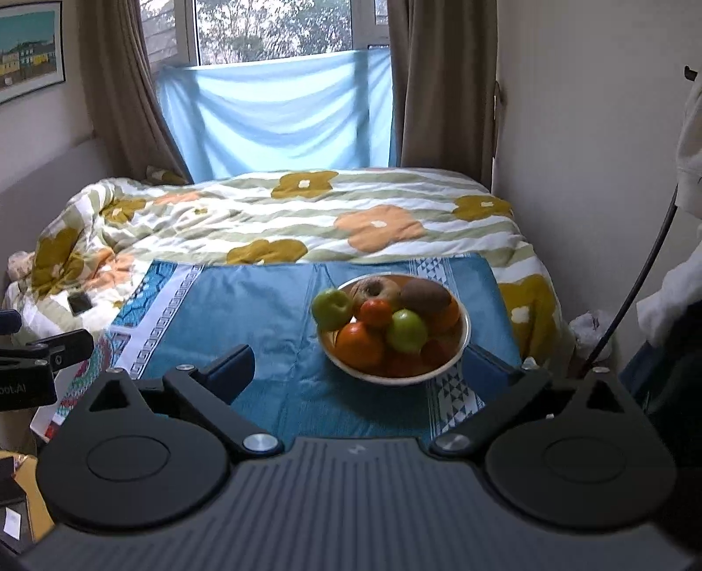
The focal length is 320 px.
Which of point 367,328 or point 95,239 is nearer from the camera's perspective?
point 367,328

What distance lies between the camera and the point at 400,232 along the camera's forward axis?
1038 millimetres

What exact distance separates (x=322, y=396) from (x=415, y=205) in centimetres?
93.4

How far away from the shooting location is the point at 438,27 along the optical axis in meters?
1.155

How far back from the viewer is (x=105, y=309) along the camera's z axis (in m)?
0.770

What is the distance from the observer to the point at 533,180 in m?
1.143

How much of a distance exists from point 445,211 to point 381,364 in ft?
2.910

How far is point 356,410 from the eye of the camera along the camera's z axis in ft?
1.149

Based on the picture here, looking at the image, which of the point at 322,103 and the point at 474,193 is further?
the point at 322,103

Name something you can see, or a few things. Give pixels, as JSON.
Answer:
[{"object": "heaped bowl", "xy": [464, 338]}]

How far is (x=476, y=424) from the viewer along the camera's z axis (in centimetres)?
6.3

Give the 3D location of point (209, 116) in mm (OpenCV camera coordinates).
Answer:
(-822, -863, 1573)

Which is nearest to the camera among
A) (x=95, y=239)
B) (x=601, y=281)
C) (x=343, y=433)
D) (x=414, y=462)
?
(x=414, y=462)

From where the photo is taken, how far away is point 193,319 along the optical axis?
1.580 ft

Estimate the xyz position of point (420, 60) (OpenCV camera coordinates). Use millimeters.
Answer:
(302, -964, 1271)

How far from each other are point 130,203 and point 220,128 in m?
0.670

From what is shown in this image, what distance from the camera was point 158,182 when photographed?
1.627 meters

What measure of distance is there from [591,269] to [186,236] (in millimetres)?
1391
